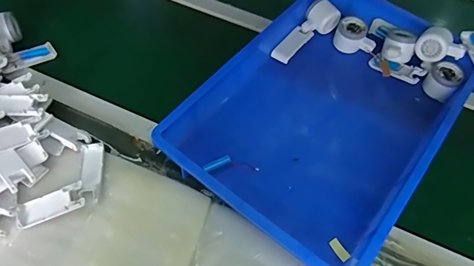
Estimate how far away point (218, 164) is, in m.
0.63
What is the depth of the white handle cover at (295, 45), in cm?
78.6
